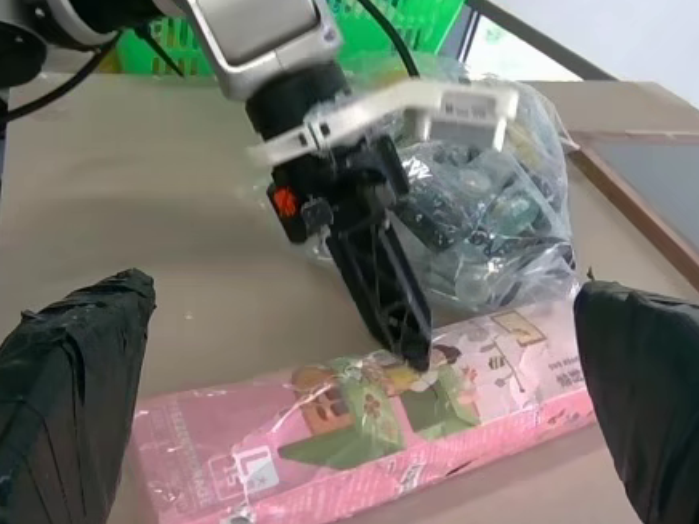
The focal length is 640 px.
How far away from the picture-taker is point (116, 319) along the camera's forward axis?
0.08 m

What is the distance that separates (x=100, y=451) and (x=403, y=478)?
216 millimetres

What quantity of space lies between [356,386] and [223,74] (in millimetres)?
147

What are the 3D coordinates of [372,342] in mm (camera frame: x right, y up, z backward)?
(13, -47, -373)

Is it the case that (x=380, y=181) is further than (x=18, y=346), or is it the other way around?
(x=380, y=181)

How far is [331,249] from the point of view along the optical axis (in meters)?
0.29

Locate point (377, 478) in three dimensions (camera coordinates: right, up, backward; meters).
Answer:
(0.011, -0.089, -0.264)

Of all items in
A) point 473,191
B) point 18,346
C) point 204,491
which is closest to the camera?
point 18,346

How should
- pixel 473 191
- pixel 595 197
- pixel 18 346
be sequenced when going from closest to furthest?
pixel 18 346 → pixel 473 191 → pixel 595 197

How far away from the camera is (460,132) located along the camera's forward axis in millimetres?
283

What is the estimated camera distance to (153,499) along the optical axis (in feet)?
0.73

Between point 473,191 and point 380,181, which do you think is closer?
point 380,181

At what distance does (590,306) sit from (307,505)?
0.584 feet

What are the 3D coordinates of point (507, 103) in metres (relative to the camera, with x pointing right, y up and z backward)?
(0.067, 0.068, -0.276)

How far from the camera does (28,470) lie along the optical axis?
58 mm

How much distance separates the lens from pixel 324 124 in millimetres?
265

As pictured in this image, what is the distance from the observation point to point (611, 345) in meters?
0.09

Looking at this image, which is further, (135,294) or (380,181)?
(380,181)

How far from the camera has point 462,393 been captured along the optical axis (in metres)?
0.29

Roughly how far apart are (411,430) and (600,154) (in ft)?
1.43

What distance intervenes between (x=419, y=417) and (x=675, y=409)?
206mm

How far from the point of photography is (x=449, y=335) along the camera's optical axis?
1.044ft

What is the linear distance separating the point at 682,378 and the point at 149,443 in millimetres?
206
